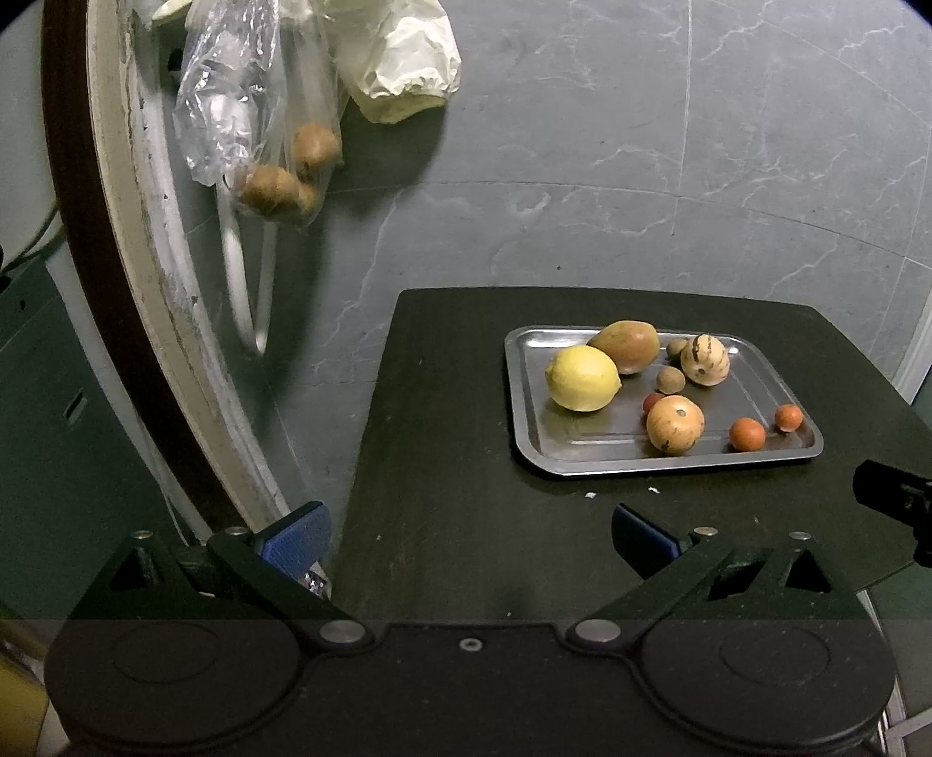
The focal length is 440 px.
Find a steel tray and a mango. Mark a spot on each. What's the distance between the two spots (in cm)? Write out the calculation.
Steel tray: pixel (528, 408), depth: about 37.3 cm
Mango: pixel (625, 346), depth: about 39.1 cm
Gap in the image plane: about 11.0 cm
Depth gap = 39.1 - 37.3 = 1.8 cm
Distance = sqrt(gap in the image plane^2 + depth gap^2) = sqrt(11.0^2 + 1.8^2) = 11.1 cm
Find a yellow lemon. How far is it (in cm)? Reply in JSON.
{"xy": [583, 378], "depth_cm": 34.8}
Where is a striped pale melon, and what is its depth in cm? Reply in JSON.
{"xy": [705, 358], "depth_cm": 38.2}
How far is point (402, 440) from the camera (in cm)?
34.8
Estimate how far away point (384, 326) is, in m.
0.609
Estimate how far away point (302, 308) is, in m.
0.582
